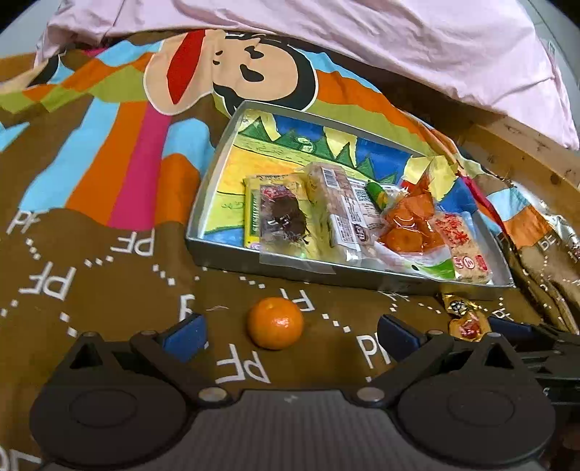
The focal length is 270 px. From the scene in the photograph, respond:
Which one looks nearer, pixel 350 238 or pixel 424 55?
pixel 350 238

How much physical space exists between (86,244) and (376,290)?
22.6cm

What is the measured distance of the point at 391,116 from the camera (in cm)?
43.7

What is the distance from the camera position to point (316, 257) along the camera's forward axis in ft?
0.683

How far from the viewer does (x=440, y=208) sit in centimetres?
33.8

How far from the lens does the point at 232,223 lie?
236mm

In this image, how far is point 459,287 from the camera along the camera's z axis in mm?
221

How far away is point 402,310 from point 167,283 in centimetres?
17.6

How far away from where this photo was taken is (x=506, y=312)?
236mm

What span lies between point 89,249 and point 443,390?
19.6 cm

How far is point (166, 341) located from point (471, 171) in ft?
1.986

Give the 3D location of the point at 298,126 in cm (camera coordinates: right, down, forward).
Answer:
(0.9, -17.8, 35.6)

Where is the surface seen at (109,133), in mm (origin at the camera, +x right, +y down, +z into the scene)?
(-202, -130, 224)

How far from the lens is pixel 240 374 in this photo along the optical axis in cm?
12.4

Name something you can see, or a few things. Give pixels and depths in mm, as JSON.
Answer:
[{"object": "small round orange", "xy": [275, 323], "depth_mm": 149}]

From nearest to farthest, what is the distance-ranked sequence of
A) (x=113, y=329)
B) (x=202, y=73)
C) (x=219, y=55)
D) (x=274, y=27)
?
(x=113, y=329), (x=202, y=73), (x=219, y=55), (x=274, y=27)

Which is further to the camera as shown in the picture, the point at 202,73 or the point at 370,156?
the point at 370,156

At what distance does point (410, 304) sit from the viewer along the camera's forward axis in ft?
0.690
